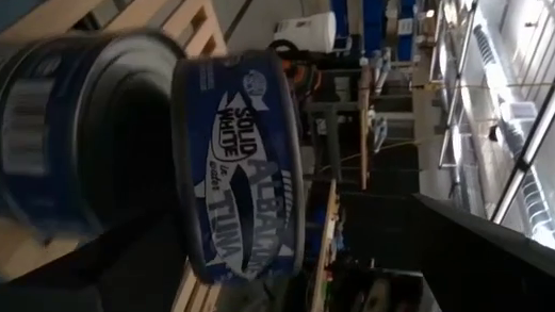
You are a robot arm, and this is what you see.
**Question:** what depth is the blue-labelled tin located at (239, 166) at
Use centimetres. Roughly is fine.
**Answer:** 9

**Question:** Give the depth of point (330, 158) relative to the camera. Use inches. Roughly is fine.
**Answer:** 137

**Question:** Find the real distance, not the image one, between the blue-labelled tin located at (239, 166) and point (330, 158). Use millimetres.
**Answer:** 3442

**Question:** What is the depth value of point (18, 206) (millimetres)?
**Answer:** 109

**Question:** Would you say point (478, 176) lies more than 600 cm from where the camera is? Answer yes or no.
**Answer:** No

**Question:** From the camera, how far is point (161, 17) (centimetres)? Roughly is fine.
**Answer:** 24

